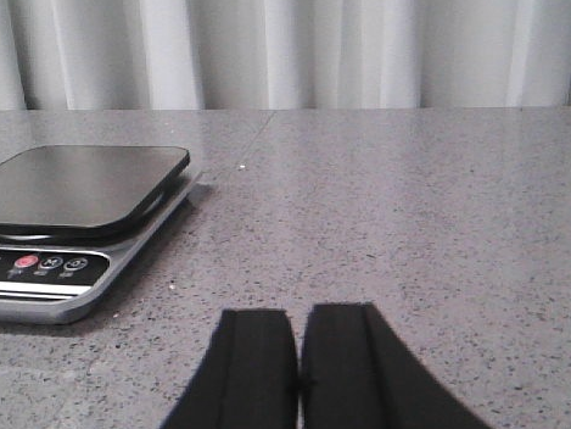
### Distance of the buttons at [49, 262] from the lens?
~34 centimeters

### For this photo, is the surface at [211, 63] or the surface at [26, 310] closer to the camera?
the surface at [26, 310]

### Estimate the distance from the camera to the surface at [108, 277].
~33 centimeters

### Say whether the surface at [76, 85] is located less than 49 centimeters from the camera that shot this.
no

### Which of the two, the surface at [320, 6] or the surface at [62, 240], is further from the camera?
the surface at [320, 6]

